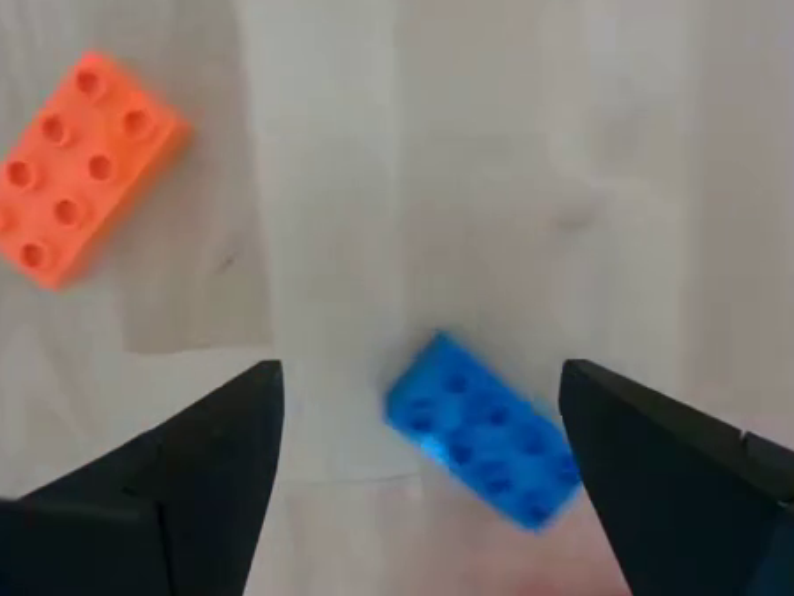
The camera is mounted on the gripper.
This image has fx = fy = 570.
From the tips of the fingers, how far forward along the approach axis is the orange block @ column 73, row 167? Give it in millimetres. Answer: 67 millimetres.
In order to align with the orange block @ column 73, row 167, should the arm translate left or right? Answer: Left.
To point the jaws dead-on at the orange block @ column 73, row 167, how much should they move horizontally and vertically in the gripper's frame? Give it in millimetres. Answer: 94 millimetres to the left and 30 millimetres up.
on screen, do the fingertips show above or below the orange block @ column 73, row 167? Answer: Below.
